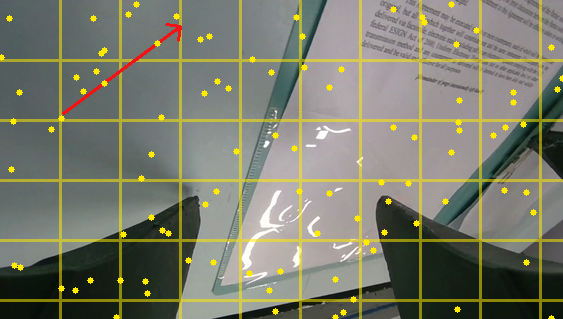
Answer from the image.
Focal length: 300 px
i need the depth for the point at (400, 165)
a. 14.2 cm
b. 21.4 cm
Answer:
b
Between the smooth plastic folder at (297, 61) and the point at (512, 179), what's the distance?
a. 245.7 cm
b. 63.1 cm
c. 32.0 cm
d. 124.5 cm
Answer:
c
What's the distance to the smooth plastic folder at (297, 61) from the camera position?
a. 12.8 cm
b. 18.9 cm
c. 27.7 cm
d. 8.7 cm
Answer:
a
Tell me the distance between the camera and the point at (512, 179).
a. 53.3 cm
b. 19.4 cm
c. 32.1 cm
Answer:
c
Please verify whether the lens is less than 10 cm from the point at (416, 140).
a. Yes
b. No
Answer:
b
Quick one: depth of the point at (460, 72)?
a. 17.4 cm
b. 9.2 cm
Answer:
a
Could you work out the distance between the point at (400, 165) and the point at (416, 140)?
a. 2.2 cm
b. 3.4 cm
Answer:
a
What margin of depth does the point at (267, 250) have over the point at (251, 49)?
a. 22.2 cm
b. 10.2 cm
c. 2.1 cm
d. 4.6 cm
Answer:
b
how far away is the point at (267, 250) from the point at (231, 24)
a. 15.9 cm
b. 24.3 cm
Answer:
a
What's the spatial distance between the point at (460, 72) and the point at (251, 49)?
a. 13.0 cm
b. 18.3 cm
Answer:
a
